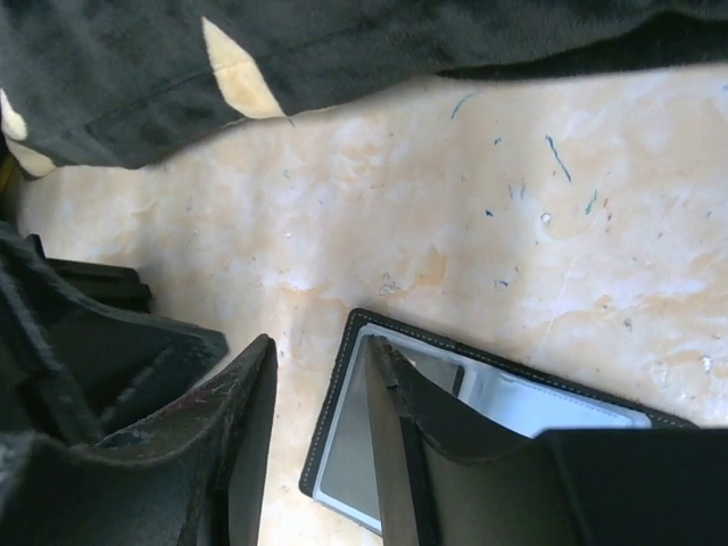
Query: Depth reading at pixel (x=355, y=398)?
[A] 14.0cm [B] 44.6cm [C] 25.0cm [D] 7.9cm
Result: C
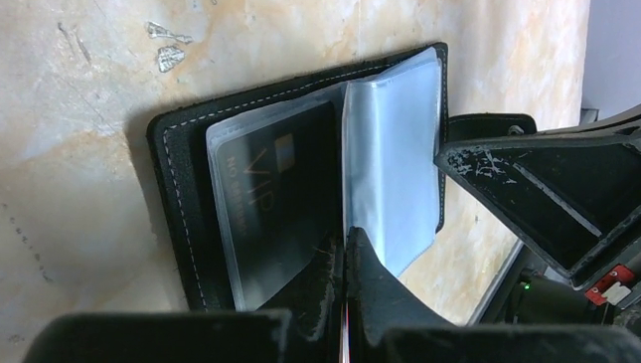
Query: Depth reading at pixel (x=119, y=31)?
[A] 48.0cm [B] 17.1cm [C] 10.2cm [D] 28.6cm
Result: C
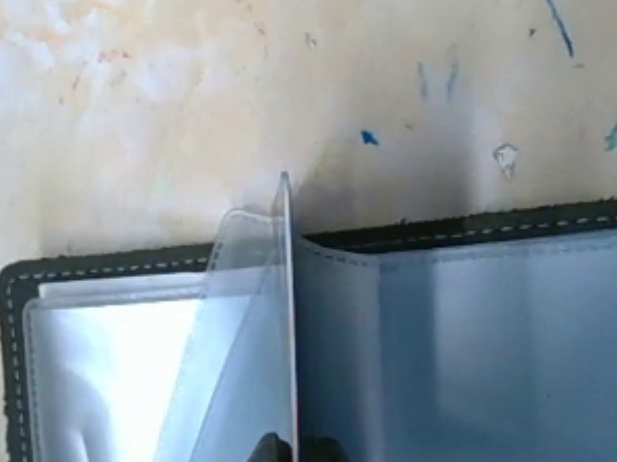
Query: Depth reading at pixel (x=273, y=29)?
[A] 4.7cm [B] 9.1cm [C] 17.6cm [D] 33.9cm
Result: C
